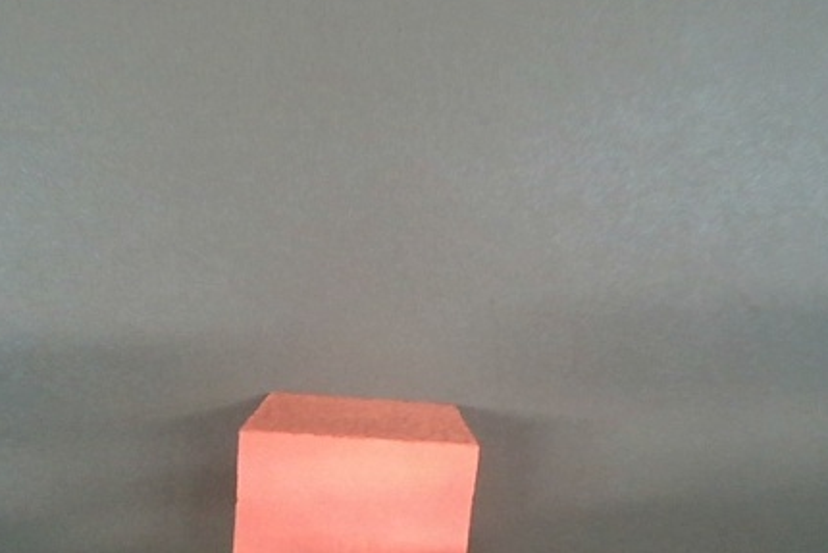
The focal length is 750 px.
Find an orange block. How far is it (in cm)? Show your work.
Location: (355, 486)
Edge pixels: (236, 531), (466, 549)
Size in pixels = √((466 − 236)² + (549 − 531)²) = 231 px
Actual size ≈ 5.5 cm
Depth = focal length × actual size / size in pixels = 750 × 5.5 / 231 = 17.9 cm
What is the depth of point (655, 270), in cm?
23.7
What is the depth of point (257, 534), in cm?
17.7
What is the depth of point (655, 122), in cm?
23.2
